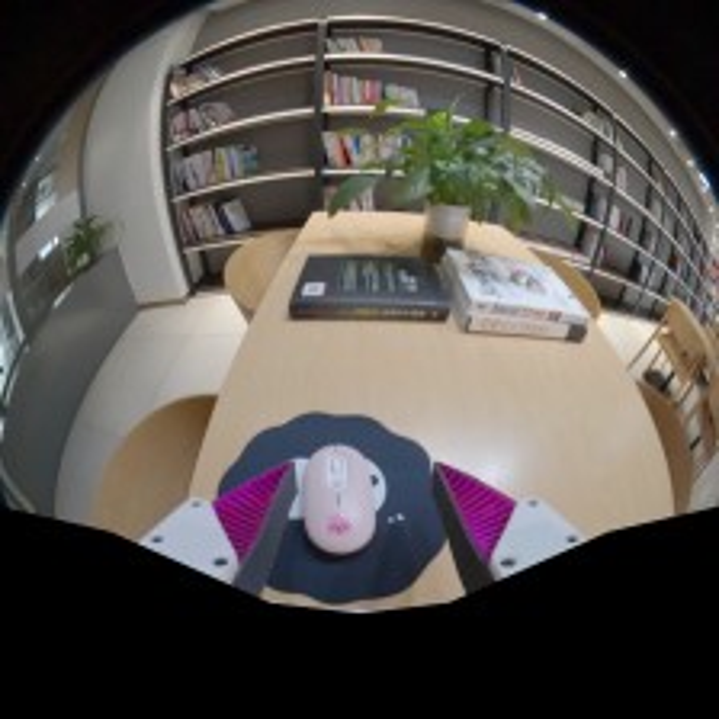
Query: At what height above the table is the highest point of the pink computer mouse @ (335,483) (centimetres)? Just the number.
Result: 4.0
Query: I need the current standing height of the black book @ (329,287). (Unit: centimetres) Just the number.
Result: 3.2
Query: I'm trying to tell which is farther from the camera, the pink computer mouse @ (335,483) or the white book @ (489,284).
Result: white book
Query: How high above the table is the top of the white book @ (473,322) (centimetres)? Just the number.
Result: 2.4
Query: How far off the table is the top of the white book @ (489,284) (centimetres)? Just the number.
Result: 5.4
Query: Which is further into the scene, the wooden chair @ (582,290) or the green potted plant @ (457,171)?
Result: wooden chair
